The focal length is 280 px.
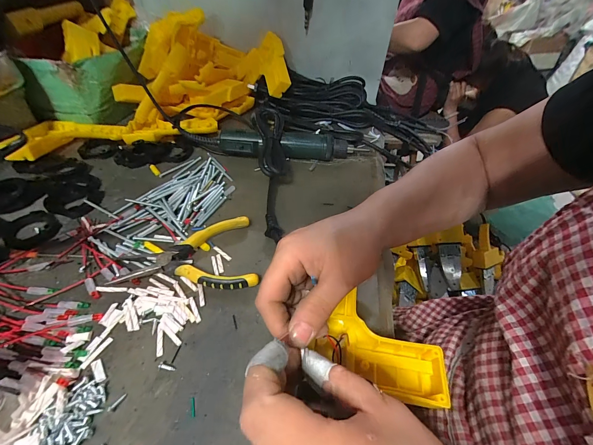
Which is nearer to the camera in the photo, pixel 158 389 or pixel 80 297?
pixel 158 389

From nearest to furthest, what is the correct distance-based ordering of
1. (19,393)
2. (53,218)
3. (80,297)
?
(19,393), (80,297), (53,218)

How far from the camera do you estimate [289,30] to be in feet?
2.290

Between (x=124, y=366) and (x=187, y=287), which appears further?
(x=187, y=287)

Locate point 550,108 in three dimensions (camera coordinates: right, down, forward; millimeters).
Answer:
(224, -101, 244)

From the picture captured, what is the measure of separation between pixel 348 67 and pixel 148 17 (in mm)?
426

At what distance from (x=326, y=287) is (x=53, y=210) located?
1.280 ft

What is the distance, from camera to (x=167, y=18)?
56.9 centimetres

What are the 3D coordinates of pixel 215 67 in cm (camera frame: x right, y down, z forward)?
(-16.3, -31.1, 55.5)

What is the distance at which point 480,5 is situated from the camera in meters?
0.786

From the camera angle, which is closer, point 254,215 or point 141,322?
point 141,322

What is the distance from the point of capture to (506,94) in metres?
1.045

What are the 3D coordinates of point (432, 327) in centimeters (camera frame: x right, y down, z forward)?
(18.6, 14.3, 37.6)

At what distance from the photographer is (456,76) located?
3.315ft

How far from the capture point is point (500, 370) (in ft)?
0.723

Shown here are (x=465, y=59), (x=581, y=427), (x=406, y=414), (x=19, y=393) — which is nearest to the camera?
(x=406, y=414)

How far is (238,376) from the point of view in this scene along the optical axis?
22.7 cm

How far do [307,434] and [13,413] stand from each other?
0.747ft

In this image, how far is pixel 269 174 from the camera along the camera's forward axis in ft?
1.223

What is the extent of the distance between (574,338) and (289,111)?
1.728ft

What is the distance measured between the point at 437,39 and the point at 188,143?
0.788m

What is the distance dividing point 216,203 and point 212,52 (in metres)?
0.410

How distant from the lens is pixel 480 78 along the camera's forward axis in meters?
1.014
